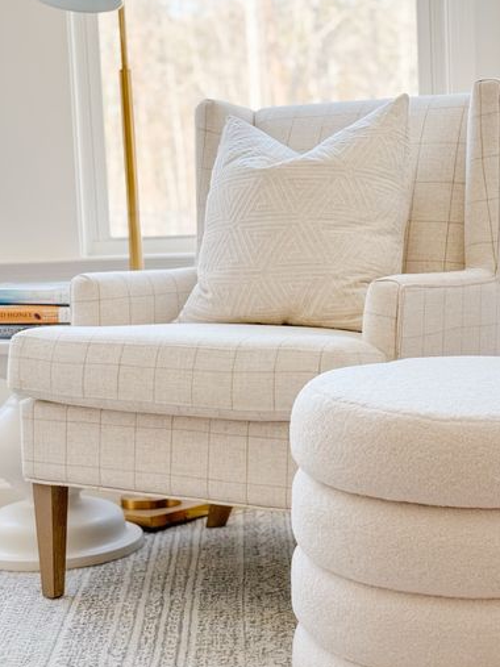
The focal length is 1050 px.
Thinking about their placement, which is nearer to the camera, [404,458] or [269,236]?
[404,458]

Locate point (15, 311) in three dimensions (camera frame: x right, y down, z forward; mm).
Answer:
(-543, -52, 2420)

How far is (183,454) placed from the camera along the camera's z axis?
187cm

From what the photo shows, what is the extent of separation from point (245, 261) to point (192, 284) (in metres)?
0.32

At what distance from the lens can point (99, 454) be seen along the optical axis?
1.95m

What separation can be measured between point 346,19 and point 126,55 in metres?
0.70

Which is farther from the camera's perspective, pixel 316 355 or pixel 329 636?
pixel 316 355

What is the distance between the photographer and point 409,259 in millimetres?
2274

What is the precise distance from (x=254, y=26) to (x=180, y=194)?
520 mm

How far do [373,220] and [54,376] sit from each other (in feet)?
2.32

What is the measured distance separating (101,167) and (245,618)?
152cm

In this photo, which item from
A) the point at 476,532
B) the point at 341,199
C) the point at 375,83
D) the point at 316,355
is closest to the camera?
the point at 476,532

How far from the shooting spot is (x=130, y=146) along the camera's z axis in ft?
8.56

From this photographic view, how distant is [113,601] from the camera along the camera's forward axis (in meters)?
2.06

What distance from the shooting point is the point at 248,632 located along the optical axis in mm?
1874

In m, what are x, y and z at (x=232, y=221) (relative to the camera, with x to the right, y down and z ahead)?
(-0.04, -0.23, 2.19)

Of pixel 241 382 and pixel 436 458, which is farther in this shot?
pixel 241 382

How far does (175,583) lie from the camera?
2.16 metres

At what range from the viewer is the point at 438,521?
3.91 feet

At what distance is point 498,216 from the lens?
6.95 feet

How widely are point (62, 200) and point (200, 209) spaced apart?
0.52m

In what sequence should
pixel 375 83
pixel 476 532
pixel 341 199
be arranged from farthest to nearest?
pixel 375 83 > pixel 341 199 > pixel 476 532

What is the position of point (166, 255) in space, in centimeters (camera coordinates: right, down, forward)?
(-23, -22, 291)
